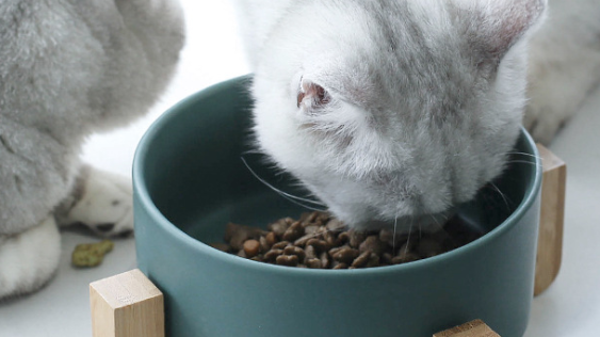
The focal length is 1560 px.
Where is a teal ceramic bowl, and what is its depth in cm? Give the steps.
Location: (309, 305)
Edges: (136, 228), (523, 331)
Apparent span = √((523 − 136)² + (331 − 228)²) = 400 px
Real span ≈ 14.7 cm
Distance from the camera = focal length × real span / apparent span = 1560 × 14.7 / 400 = 57.3 cm
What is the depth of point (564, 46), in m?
0.826
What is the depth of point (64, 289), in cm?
69.2
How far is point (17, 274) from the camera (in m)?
0.669
